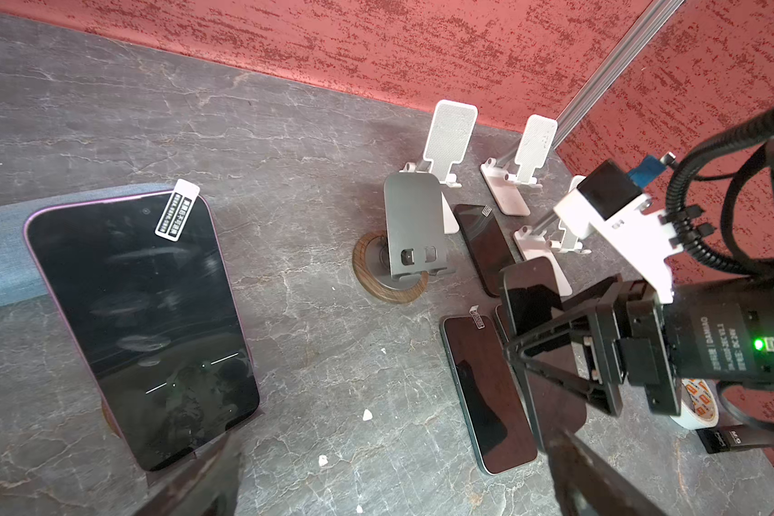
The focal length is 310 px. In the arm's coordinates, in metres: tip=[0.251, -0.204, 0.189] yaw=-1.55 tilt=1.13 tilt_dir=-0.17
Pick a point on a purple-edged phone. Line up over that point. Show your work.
Purple-edged phone: pixel (142, 332)
Where the gripper would land: (302, 488)
Error right in the picture ≈ -0.107 m
Error up in the picture ≈ 0.059 m
Picture right, in the arm's axes = (cos(yaw), sin(yaw)) = (cos(-1.55), sin(-1.55)) = (0.021, -1.000)
Picture up, in the arm's axes = (-sin(yaw), cos(yaw)) = (1.000, 0.021)
Move = error right * picture right + error up * picture up = -0.107 * (0.021, -1.000) + 0.059 * (1.000, 0.021) = (0.057, 0.108) m
Goal = tip + move = (0.251, -0.204) + (0.057, 0.108) = (0.308, -0.096) m
Distance to move = sqrt(0.057^2 + 0.108^2) = 0.122 m
Lined up to begin with (within 0.02 m)? 0.122 >= 0.02, so no
